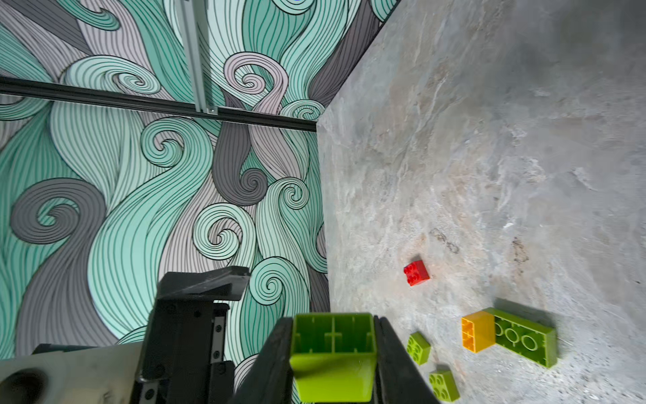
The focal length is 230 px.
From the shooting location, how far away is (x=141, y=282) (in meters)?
0.613

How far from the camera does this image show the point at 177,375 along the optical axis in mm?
180

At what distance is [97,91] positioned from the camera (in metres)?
0.635

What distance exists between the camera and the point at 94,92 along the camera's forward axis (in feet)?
2.076

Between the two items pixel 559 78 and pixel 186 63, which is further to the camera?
pixel 186 63

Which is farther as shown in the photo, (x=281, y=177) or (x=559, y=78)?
(x=281, y=177)

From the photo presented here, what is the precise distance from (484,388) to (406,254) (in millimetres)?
194

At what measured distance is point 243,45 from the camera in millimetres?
559

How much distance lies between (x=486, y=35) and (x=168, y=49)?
0.657m

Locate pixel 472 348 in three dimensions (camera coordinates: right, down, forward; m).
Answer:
(0.169, 0.165, 0.268)

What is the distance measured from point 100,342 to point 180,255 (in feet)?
0.800

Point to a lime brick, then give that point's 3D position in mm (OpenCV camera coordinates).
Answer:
(333, 354), at (1, 47, 74)

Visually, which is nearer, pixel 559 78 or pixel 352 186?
pixel 559 78

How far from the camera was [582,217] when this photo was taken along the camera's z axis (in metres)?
0.215

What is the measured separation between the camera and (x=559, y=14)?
0.228 m

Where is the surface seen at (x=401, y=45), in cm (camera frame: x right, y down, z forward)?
(13.5, -26.9, 42.3)

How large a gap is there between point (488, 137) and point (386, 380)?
0.318m

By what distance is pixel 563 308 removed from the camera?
22.9cm
